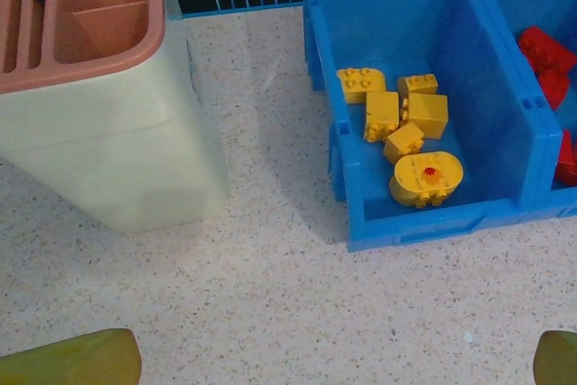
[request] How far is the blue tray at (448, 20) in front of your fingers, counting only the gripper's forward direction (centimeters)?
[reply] 35.6cm forward.
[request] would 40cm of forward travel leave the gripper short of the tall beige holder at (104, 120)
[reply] No.
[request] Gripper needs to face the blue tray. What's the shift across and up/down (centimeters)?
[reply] About 10.7cm right and 5.8cm up.
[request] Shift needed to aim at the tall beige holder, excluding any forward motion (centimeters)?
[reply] 13.2cm left and 1.3cm up in the gripper frame.
